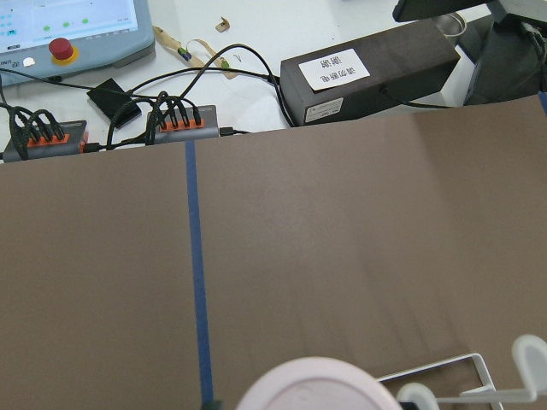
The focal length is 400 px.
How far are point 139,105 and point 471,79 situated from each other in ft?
1.574

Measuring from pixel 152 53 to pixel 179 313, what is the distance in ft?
1.383

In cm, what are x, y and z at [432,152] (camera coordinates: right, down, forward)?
(16.8, -5.5, 42.1)

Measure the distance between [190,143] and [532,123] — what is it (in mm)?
377

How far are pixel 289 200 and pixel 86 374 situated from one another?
234mm

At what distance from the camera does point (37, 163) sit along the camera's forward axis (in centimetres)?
40.5

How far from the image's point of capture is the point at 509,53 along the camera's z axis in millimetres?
562

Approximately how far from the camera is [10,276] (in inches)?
14.11

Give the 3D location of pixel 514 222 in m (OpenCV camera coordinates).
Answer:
(0.238, 0.019, 0.390)

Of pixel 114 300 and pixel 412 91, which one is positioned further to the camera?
pixel 412 91

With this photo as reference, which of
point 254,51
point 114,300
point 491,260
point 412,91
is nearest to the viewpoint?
point 114,300

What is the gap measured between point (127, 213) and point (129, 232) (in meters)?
0.020

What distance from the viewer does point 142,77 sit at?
579 mm

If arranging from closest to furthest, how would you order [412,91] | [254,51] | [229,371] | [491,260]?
[229,371], [491,260], [412,91], [254,51]

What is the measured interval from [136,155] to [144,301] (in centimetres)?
15.2

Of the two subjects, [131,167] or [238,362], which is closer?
[238,362]

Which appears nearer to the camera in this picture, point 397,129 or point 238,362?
point 238,362

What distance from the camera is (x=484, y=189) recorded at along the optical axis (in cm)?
40.4

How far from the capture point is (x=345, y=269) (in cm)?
36.8

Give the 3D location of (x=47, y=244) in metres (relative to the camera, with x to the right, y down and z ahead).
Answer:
(-0.214, 0.039, 0.371)

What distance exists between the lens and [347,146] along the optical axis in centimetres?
42.1

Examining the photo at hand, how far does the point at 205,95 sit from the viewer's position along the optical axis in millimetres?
569

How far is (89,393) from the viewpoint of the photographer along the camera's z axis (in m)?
0.322
